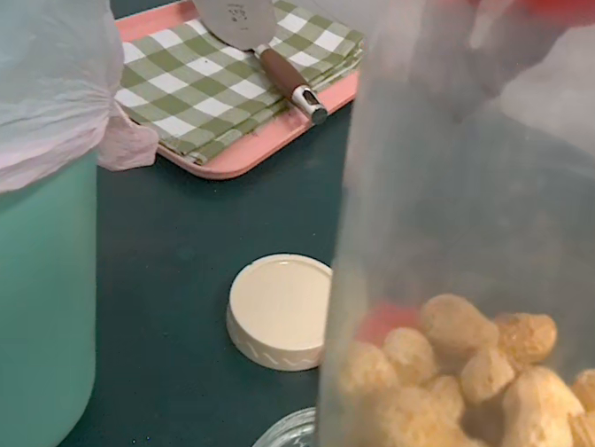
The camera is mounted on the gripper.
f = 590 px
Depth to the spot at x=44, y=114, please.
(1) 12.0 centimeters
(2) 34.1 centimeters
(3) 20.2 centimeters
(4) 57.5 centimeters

(3) 20.2 centimeters

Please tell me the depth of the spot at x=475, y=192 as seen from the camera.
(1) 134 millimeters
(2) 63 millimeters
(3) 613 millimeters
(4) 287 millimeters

(2) 63 millimeters

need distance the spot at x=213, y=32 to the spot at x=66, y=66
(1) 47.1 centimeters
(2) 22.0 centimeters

(1) 47.1 centimeters

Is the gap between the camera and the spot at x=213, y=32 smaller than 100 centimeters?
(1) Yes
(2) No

(1) Yes

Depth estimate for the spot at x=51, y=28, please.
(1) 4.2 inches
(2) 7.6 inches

(2) 7.6 inches

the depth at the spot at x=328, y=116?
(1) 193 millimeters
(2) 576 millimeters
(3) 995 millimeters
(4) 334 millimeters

(2) 576 millimeters

